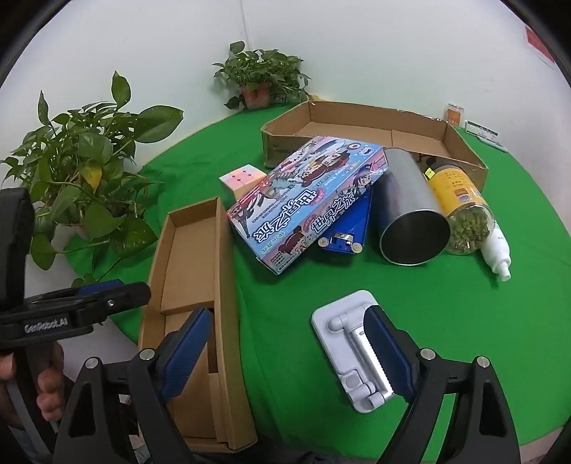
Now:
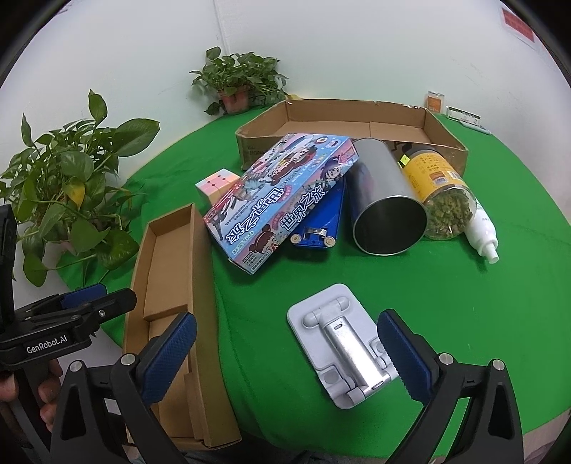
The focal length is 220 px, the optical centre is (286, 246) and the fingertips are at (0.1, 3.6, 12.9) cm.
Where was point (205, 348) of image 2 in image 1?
[227, 347]
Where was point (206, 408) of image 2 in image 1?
[231, 410]
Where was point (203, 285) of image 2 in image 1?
[228, 282]
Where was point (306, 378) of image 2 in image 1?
[327, 381]
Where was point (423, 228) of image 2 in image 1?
[446, 242]
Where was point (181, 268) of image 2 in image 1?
[203, 263]
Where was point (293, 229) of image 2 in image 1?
[322, 232]
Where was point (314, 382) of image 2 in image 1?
[334, 385]
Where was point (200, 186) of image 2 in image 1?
[225, 180]
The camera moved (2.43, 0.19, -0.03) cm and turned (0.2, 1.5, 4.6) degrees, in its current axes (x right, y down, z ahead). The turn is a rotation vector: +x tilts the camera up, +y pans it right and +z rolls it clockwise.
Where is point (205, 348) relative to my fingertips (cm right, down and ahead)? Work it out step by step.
In image 1: (227, 347)
Lens distortion: too large to triangulate
Depth ≈ 16.1 cm
Right of the camera ≈ -6.9 cm
Down from the camera ≈ 8.6 cm
Offset = (right, down, depth) − fingertips = (-6.9, 8.6, 16.1) − (0.1, 3.6, 12.9) = (-7.0, 5.0, 3.2) cm
Between the fingers? no
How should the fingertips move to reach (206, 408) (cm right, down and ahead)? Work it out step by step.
In image 1: (231, 410)
Lens distortion: too large to triangulate
Depth ≈ 11.6 cm
Right of the camera ≈ -5.7 cm
Down from the camera ≈ 11.5 cm
Offset = (right, down, depth) − fingertips = (-5.7, 11.5, 11.6) − (0.1, 3.6, 12.9) = (-5.8, 7.9, -1.3) cm
Between the fingers? no
